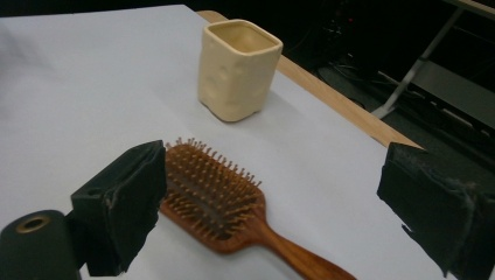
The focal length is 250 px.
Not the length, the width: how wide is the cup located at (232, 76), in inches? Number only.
3.8

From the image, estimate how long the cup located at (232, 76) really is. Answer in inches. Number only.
5.4

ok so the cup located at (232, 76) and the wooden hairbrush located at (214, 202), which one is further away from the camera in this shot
cup

